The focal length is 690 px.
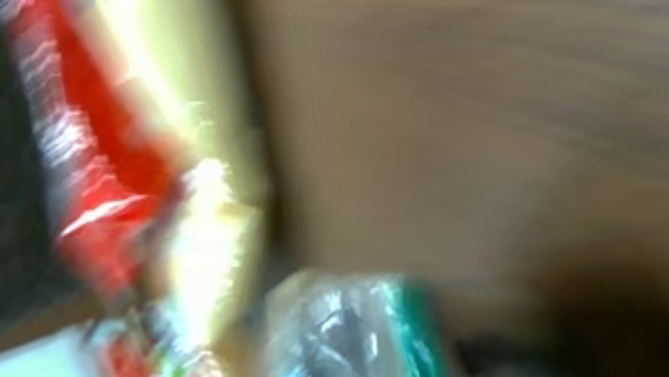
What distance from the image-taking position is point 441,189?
0.469 feet

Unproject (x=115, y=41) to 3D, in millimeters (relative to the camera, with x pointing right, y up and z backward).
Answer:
(-64, 44, -224)

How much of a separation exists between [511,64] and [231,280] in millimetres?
176

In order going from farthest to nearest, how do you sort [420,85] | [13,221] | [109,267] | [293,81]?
[13,221] > [109,267] > [293,81] > [420,85]

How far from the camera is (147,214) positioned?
24.4cm

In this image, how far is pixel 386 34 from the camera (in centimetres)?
14.3

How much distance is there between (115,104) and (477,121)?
0.505ft

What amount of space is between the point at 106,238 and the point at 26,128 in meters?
0.295

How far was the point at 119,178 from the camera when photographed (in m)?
0.237

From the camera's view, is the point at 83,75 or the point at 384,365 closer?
the point at 384,365

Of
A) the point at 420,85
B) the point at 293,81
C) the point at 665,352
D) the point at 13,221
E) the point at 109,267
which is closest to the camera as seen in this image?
the point at 665,352

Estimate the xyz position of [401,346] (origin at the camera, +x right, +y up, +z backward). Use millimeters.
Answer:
(10, -23, -99)

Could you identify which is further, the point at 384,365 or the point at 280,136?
the point at 280,136

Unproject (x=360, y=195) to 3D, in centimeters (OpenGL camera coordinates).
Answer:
(0.8, -0.2, -18.8)

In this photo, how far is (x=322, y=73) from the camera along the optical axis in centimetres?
18.5

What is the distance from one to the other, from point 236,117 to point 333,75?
6.4 cm

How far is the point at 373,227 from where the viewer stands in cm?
18.7

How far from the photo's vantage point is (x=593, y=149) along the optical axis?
0.308 feet

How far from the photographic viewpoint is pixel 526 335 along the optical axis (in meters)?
0.128

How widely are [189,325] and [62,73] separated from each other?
0.100 m

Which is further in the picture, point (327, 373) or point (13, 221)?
point (13, 221)

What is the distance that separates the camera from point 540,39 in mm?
97
